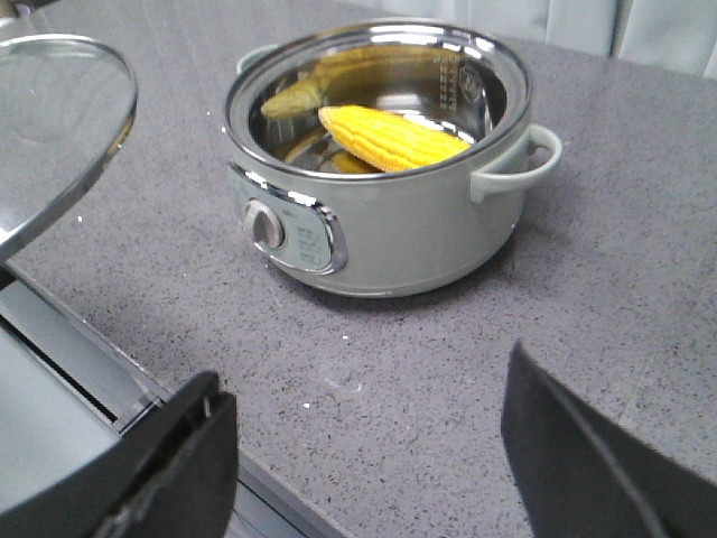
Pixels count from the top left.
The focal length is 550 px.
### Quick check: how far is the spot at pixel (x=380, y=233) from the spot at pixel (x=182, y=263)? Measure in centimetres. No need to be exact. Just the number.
22

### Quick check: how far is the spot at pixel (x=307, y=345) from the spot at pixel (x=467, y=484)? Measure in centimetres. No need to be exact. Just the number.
15

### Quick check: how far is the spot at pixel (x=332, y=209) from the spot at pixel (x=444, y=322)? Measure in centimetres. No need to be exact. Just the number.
14

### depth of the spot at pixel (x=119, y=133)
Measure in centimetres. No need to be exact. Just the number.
29

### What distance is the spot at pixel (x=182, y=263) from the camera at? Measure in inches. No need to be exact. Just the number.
20

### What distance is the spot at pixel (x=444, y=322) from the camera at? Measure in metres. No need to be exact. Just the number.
0.43

